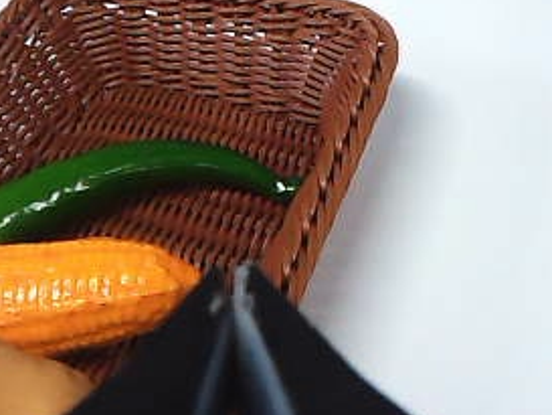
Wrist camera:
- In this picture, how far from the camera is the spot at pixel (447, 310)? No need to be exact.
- Around 15 in.
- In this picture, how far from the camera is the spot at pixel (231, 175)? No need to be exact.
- Around 16 in.
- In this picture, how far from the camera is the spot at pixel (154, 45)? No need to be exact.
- Around 18 in.
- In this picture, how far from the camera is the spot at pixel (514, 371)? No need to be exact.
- Around 15 in.
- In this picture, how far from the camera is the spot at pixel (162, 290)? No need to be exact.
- Around 14 in.
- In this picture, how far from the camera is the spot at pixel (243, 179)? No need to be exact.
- Around 16 in.
